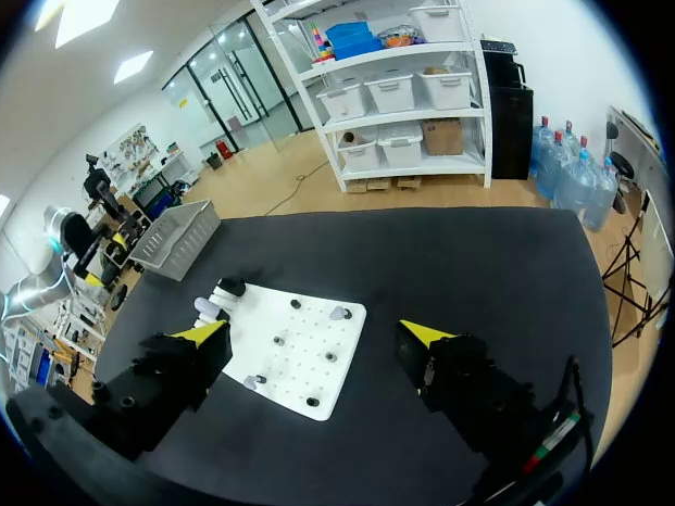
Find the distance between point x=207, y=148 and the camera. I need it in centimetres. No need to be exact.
394 cm.
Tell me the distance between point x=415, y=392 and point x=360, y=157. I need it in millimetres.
1597 mm.
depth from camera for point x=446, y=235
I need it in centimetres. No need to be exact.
33 cm.
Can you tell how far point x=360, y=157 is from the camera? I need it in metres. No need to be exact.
1.56 m.
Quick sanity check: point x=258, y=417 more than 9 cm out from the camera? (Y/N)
Y.
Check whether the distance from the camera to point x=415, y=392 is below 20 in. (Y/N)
Y.
